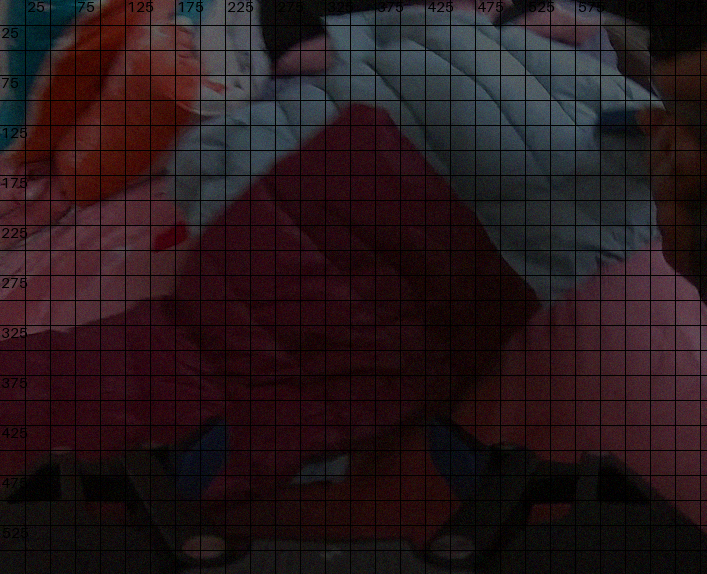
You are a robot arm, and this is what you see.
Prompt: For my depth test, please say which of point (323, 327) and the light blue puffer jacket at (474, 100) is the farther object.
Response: the light blue puffer jacket at (474, 100)

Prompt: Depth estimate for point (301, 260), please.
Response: 17.8 cm

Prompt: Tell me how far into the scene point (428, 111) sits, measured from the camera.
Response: 21.5 cm

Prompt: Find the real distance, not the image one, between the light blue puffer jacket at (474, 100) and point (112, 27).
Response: 46.6 cm

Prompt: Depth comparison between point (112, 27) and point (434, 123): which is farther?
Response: point (112, 27)

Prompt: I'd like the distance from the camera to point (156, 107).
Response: 43.3 cm

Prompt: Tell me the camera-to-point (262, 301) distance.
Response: 17.8 cm

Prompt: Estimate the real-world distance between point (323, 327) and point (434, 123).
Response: 12.6 cm

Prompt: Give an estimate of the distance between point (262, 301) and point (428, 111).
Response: 13.6 cm

